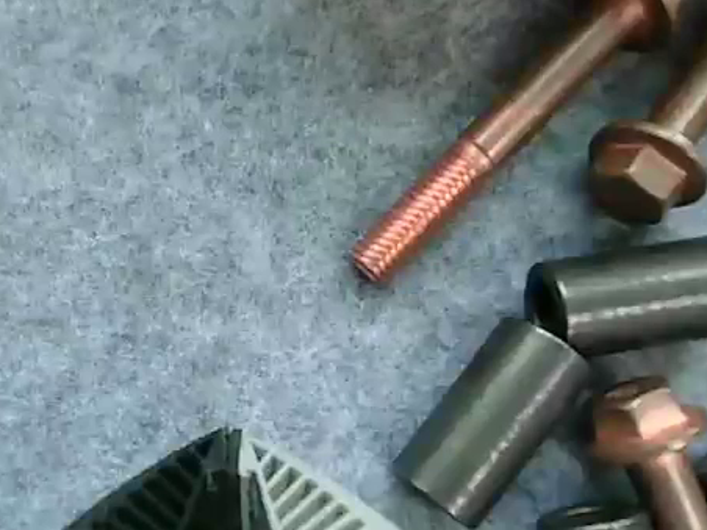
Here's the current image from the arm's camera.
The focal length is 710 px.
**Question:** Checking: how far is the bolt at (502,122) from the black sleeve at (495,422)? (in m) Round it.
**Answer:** It's about 0.05 m.

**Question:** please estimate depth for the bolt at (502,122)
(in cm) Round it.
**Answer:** The camera is 12 cm from the bolt at (502,122).

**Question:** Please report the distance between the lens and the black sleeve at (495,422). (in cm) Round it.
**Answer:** Around 11 cm.

